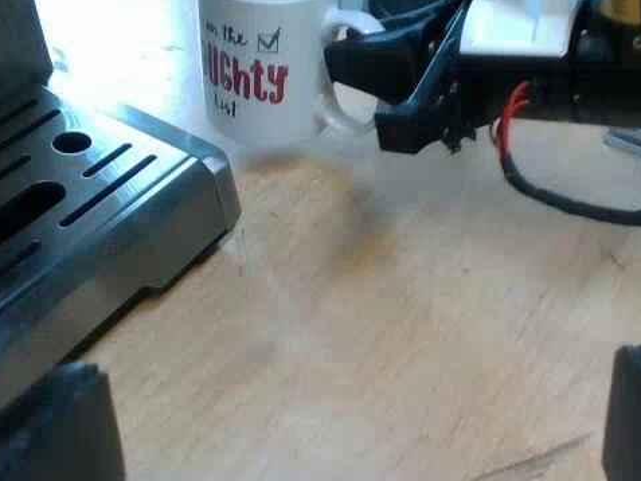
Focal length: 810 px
For my depth test, please say which of pixel (382, 309) and pixel (149, 92) is the farther object.
=> pixel (149, 92)
Can you measure pixel (208, 212) to the white mug seen at (266, 39), in cm? Round it. Just the number.
=> 10
how far between pixel (149, 92) and pixel (204, 282)
(in cm) Round it. Just the number.
=> 19
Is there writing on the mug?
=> Yes, there is.
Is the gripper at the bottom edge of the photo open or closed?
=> It's open.
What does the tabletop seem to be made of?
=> The tabletop seems to be made of wood.
How far off is the white mug seen at (266, 39) from whoever took this picture, in cm? Round it. Just the number.
=> 43
